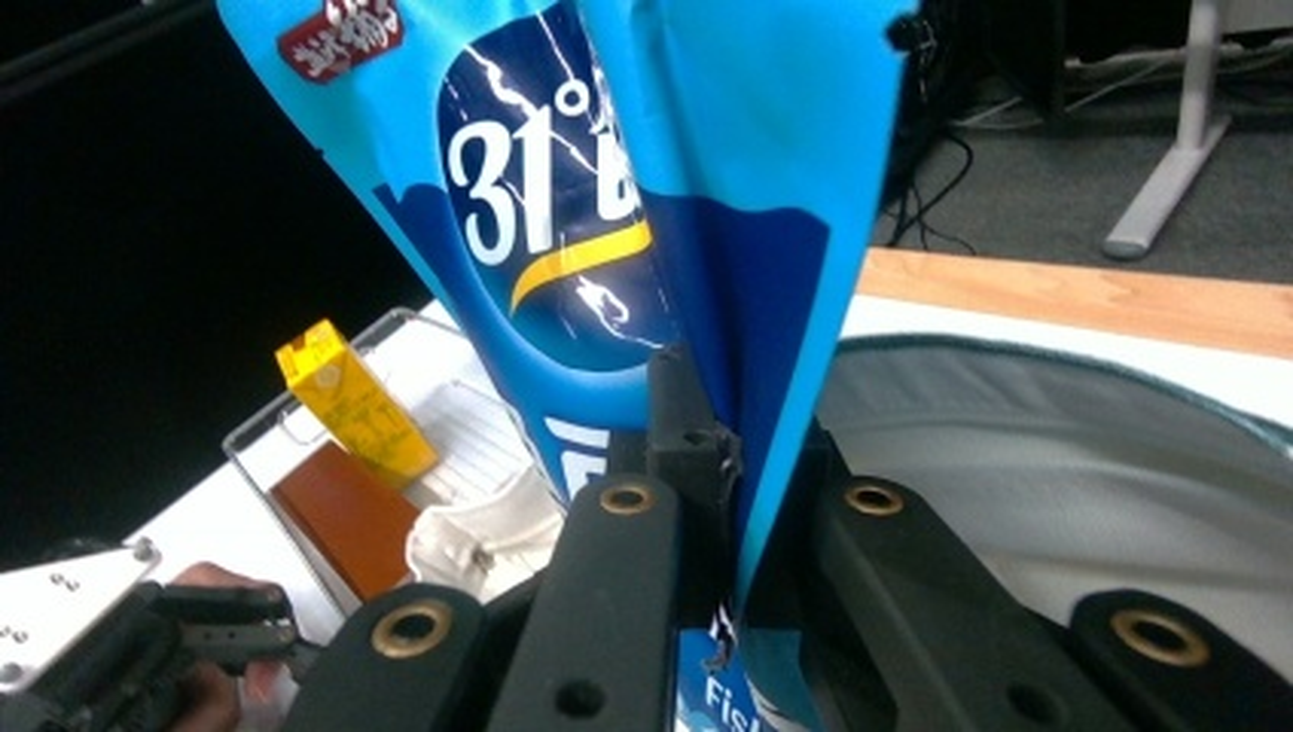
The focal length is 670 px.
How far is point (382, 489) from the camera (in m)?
0.37
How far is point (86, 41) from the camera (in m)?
0.93
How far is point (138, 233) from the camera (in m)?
1.03
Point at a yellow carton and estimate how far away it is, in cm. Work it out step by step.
Location: (333, 385)
Opposite edges: (296, 338), (411, 476)
Apparent size = sqrt((411 - 296)^2 + (476 - 338)^2) = 180 px
Physical size ≈ 11.9 cm
Depth = focal length * physical size / apparent size = 670 * 11.9 / 180 = 44.3 cm
